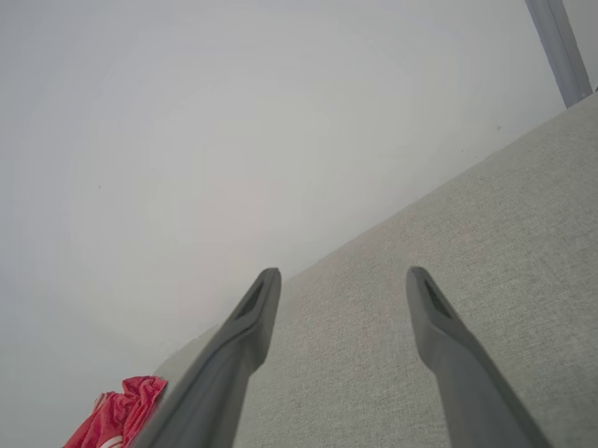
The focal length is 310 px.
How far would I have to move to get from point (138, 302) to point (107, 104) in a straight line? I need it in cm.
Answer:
49.7
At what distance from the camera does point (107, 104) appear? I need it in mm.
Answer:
562
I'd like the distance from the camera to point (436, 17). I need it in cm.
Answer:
41.5
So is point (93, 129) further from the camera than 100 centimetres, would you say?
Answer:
no
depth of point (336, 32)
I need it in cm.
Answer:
45.1
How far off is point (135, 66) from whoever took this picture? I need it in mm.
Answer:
520
